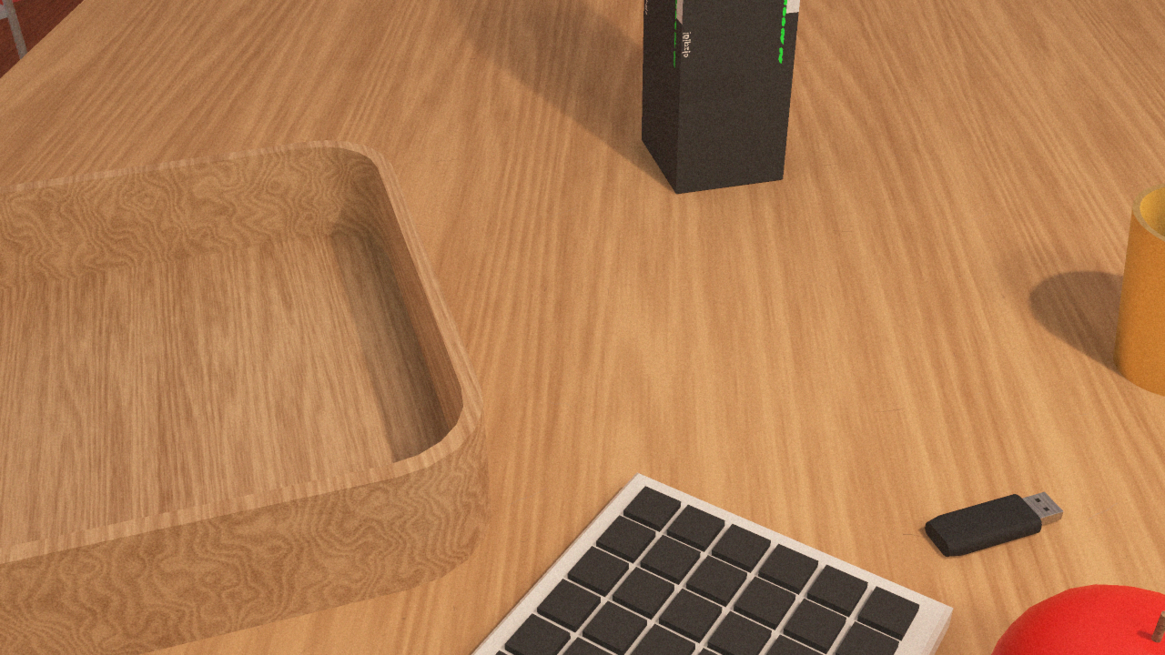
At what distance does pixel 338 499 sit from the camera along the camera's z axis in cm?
41.4

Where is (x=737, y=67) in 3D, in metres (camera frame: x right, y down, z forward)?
(0.084, -0.141, 0.651)

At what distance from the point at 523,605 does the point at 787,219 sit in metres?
0.32

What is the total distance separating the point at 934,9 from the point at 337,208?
1.690 feet

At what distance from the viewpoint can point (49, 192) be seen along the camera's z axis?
592 mm

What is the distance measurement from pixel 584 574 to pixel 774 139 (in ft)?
1.10

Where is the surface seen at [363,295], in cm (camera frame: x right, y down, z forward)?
(-11.0, -1.6, 60.4)

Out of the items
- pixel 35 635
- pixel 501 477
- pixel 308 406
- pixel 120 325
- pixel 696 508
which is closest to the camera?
pixel 35 635

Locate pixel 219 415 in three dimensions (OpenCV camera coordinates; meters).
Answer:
(-0.159, 0.039, 0.528)

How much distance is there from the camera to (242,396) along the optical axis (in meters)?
0.54

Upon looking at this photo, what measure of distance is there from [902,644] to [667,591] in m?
0.08

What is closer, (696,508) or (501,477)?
(696,508)

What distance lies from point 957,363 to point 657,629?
0.23 meters

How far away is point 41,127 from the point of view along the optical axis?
770 millimetres

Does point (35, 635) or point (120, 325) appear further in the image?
point (120, 325)

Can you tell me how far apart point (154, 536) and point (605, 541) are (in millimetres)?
157

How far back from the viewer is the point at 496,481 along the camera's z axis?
1.627ft

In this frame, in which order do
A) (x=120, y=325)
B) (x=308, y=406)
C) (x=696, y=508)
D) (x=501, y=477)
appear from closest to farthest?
(x=696, y=508)
(x=501, y=477)
(x=308, y=406)
(x=120, y=325)

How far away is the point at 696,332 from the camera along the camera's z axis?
57.9 cm

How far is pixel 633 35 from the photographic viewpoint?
0.88 m

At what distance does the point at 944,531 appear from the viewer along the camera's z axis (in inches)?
18.08

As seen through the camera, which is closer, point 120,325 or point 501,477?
point 501,477

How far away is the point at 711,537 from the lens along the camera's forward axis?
44.5cm
